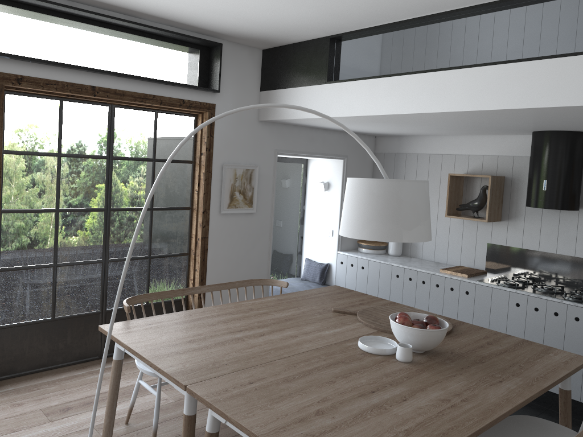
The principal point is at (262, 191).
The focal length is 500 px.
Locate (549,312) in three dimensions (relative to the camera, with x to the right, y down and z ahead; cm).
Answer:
(238, 100, 418)

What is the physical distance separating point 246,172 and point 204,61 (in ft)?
3.67

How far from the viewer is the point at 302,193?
20.7ft

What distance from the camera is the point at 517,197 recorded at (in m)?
4.93

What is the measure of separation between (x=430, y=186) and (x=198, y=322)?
3.56 meters

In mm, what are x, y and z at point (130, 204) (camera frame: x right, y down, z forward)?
(-1132, 112, 4322)

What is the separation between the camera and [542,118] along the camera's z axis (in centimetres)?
353

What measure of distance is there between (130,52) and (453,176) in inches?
133

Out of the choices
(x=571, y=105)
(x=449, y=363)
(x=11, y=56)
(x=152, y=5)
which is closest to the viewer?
(x=449, y=363)

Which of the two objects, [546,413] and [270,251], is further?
[270,251]

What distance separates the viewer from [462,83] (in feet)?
11.1

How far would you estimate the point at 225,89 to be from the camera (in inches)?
185

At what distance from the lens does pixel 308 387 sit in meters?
2.22

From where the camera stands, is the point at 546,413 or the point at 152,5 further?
the point at 546,413

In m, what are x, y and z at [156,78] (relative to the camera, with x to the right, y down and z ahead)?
(-0.92, -0.98, 4.36)

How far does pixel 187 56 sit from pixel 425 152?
9.50ft

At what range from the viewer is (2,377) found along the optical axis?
148 inches

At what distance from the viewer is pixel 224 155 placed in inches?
187

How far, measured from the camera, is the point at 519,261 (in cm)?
491

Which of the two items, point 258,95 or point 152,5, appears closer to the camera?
point 152,5

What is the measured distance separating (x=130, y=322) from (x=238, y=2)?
2.26 meters

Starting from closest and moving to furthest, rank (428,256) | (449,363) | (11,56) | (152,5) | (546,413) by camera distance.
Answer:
(449,363)
(11,56)
(152,5)
(546,413)
(428,256)

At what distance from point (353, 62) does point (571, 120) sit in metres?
1.66
